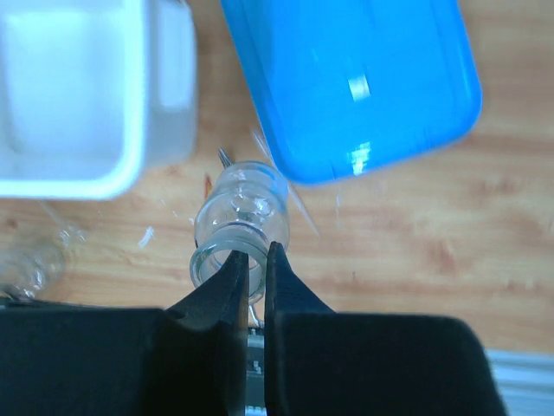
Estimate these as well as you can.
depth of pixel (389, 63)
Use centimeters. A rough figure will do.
38 centimeters
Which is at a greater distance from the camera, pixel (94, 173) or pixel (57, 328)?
Pixel (94, 173)
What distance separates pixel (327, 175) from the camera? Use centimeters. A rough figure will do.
41 centimeters
